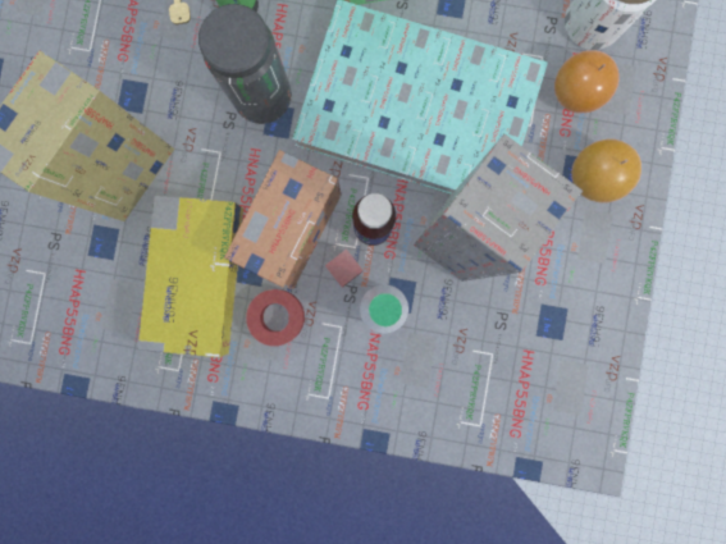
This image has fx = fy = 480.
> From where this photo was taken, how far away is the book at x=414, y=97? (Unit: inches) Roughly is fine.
21 inches.
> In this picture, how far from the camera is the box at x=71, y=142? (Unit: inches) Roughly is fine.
16 inches.
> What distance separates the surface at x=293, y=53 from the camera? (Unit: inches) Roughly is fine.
22 inches.
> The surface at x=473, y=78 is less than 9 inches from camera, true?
Nope.
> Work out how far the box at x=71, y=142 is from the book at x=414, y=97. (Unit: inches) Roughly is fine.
13 inches.
